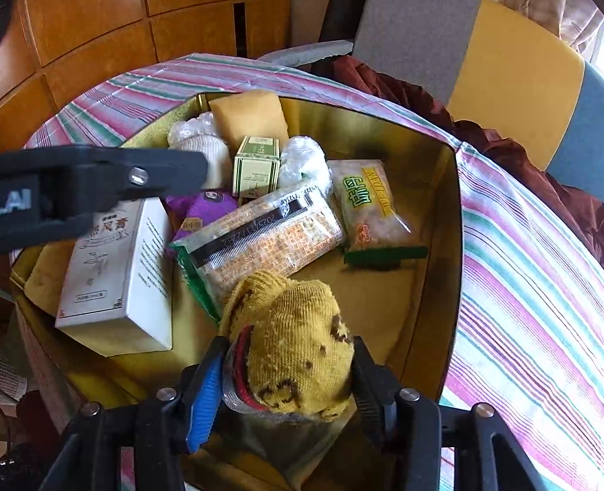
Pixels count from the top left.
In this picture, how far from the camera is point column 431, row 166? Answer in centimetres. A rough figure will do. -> Around 22 centimetres.
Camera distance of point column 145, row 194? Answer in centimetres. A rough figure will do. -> Around 8 centimetres.
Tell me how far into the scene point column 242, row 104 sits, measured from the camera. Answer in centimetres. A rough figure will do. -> Around 21 centimetres.
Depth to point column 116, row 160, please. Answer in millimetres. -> Around 62 millimetres.
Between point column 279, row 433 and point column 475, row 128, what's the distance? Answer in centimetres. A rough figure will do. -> Around 46 centimetres.
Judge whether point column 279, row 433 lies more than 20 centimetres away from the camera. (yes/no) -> No.
